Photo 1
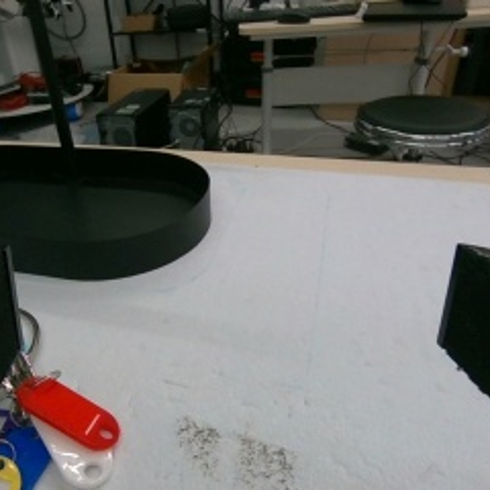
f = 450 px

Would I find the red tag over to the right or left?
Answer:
Left
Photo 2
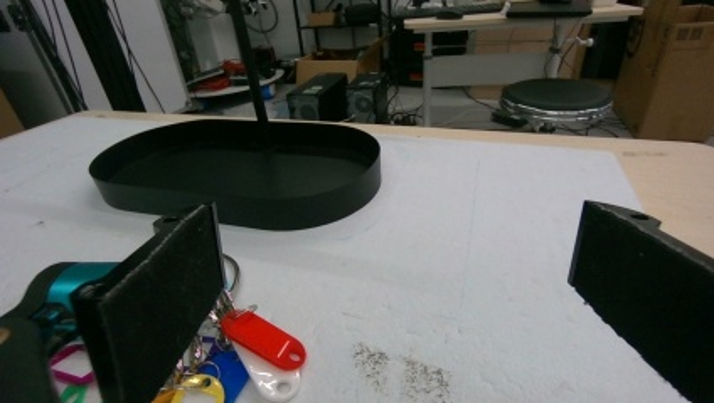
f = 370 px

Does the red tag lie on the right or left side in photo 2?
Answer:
Left
